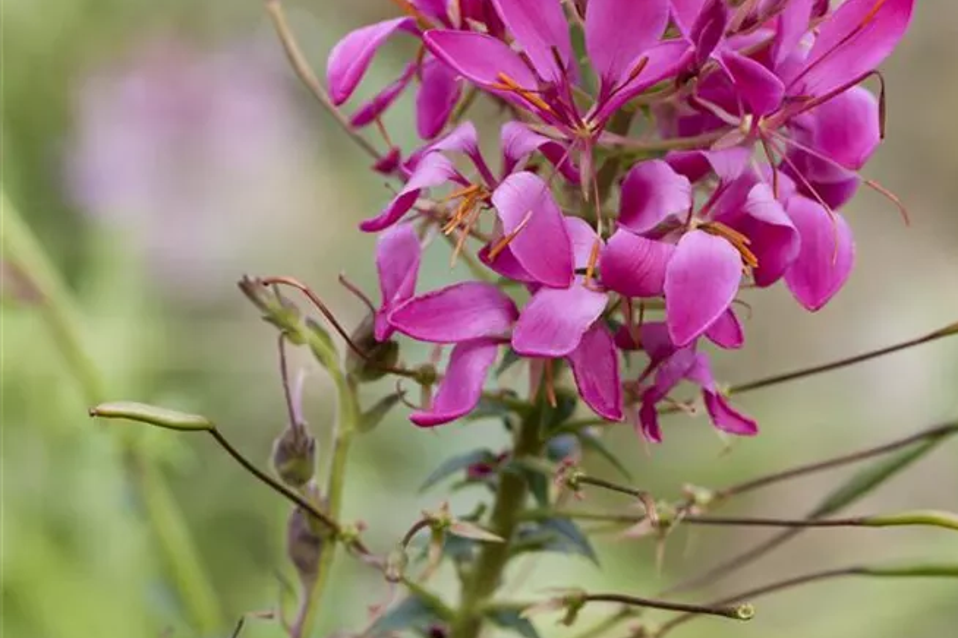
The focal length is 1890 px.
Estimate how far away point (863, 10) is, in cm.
28.4
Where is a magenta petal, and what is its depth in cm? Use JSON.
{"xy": [456, 313], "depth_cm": 28.0}
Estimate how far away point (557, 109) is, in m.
0.28
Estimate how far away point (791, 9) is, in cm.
28.4
